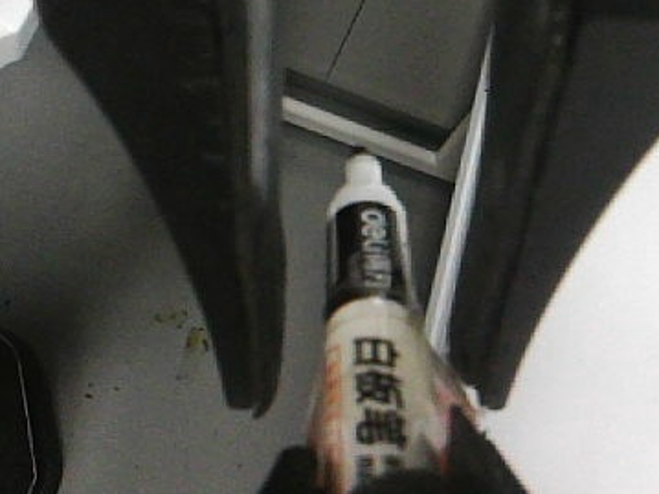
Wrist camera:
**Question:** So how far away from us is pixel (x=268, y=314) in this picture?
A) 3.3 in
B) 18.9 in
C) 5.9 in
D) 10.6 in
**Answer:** C

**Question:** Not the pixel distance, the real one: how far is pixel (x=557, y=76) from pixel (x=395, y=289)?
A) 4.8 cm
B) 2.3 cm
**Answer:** A

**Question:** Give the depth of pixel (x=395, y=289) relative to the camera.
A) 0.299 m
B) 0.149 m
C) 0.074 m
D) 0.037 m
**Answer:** B

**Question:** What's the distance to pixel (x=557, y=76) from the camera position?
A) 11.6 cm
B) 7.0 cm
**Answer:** A

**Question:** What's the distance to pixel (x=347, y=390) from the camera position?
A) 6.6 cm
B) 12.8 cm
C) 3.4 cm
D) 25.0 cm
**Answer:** B

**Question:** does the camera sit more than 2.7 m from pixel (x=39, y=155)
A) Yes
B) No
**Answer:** B

